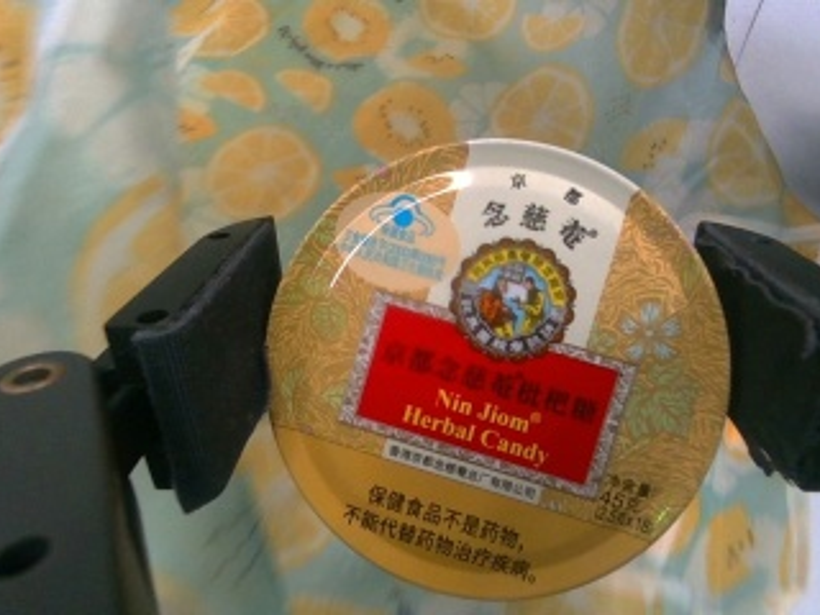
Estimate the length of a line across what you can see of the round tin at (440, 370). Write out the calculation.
Real span ≈ 6.4 cm
Edges: (272, 370), (729, 370)
Span in pixels = 729 − 272 = 457 px
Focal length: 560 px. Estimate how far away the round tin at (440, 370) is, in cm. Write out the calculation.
Depth = focal length × real span / span in pixels = 560 × 6.4 / 457 = 7.8 cm
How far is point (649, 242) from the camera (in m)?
0.075
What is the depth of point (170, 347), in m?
0.065
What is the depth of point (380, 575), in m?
0.182
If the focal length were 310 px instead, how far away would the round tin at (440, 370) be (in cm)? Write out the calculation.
Depth = focal length × real span / span in pixels = 310 × 6.4 / 457 = 4.3 cm
